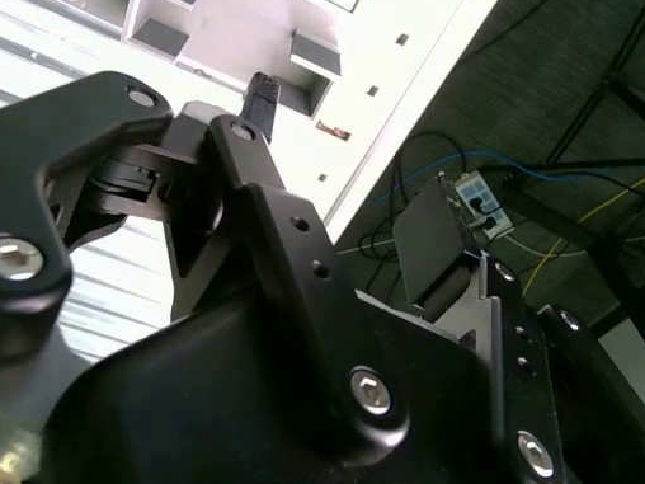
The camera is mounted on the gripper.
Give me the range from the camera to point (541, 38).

115.3 cm

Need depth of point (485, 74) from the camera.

120.6 cm

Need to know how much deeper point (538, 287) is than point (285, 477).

154.2 cm

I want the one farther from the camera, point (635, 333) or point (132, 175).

point (635, 333)

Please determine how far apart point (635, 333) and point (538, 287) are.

32.1 cm

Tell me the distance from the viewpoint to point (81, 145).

8.4 cm

